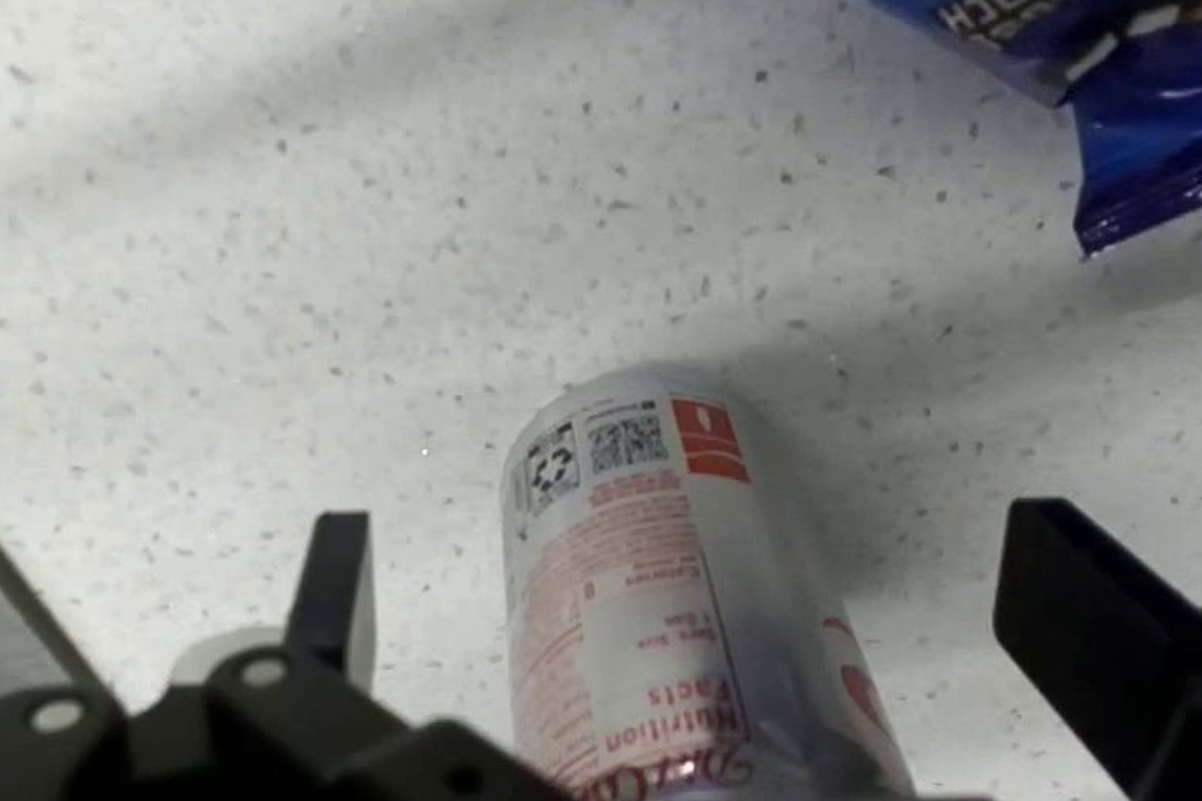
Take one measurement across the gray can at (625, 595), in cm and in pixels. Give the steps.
Physical span ≈ 5.3 cm
Opposite edges: (506, 603), (833, 582)
Span in pixels = √((833 - 506)² + (603 - 582)²) = 328 px
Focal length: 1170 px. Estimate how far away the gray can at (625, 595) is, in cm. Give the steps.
Distance from the camera = focal length × physical span / span in pixels = 1170 × 5.3 / 328 = 18.9 cm
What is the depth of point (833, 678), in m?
0.164
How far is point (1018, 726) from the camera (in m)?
0.284
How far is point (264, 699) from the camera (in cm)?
10.9
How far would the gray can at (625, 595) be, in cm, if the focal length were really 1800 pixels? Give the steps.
Distance from the camera = focal length × physical span / span in pixels = 1800 × 5.3 / 328 = 29.1 cm
